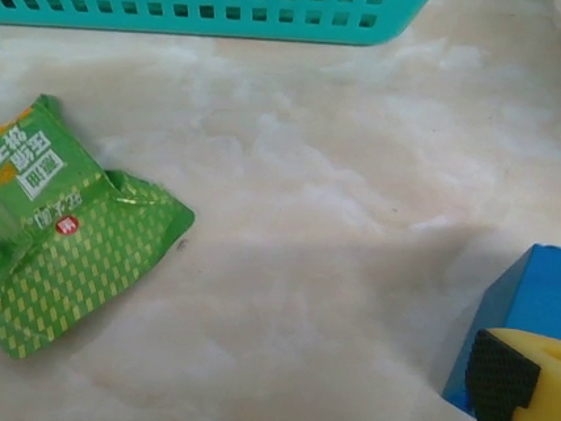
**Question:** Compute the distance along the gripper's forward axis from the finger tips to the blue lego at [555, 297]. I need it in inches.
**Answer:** 1 in.

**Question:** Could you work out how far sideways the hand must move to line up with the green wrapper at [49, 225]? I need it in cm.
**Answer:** 5 cm left.

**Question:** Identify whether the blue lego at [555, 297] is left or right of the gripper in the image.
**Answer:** Right.

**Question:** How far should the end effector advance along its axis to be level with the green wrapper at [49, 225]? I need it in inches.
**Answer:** 3 in.

